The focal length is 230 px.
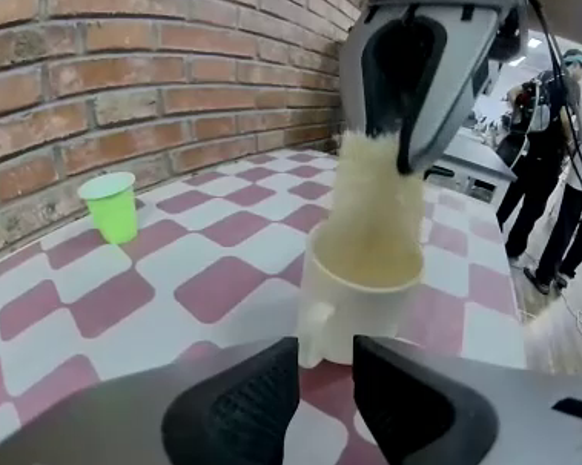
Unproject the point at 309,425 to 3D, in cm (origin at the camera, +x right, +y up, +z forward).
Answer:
(0.8, -13.4, 13.5)

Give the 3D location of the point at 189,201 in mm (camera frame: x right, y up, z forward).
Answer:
(-178, 53, 399)

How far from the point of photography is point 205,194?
42.7cm

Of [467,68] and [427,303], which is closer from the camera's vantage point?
[467,68]

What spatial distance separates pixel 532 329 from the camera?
938mm

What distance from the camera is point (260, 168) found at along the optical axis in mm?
559

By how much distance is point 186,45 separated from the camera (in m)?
0.361

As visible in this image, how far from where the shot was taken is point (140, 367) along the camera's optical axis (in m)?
0.164

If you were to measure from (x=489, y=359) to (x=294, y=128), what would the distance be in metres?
0.749

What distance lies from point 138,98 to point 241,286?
0.373 metres

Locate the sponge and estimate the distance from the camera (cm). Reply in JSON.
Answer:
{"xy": [378, 197], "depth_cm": 12.6}

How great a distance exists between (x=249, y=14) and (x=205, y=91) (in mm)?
218

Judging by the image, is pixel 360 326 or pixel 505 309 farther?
pixel 505 309

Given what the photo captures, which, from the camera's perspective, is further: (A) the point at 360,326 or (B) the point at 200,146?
(B) the point at 200,146

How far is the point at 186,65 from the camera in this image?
383 mm

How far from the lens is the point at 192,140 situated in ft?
1.534

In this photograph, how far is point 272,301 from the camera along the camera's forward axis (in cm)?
23.0

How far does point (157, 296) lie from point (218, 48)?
1.602ft
